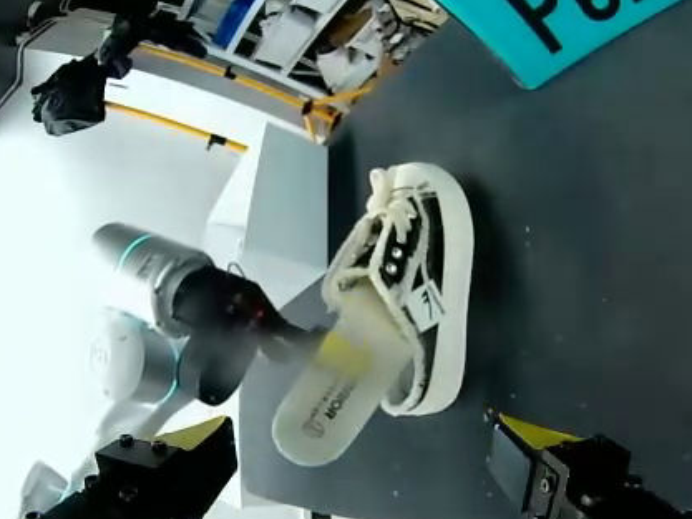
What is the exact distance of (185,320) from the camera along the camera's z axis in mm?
294

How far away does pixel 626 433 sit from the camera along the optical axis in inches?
6.08

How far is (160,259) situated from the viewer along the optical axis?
31.8 cm

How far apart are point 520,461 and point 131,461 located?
0.312ft

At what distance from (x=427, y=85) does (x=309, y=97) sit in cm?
223.7

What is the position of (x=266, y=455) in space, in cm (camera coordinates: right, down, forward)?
(-15.5, 36.0, 57.0)

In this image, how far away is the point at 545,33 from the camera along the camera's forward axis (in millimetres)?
240

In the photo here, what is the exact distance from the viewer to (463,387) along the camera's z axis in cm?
28.3

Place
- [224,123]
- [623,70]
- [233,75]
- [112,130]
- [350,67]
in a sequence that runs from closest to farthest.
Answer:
1. [623,70]
2. [112,130]
3. [233,75]
4. [224,123]
5. [350,67]

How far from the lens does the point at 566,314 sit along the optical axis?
0.737 feet

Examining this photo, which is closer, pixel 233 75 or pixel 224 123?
pixel 233 75

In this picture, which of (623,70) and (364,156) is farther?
(364,156)

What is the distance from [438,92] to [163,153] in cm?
178.5

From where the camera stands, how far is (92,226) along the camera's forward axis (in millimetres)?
1409

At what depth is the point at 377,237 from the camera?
0.32 metres

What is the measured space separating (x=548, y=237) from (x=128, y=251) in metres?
0.41

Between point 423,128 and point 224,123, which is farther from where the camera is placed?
point 224,123

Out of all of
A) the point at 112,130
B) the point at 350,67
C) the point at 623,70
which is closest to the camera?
the point at 623,70

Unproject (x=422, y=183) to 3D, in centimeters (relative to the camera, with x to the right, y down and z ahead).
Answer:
(7.3, -7.6, 33.2)

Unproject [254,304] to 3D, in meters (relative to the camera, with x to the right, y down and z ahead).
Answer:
(-0.077, 0.037, 0.289)

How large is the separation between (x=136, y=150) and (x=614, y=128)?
208.1 cm

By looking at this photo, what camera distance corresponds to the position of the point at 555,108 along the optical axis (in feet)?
0.91

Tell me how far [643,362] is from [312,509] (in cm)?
46.2
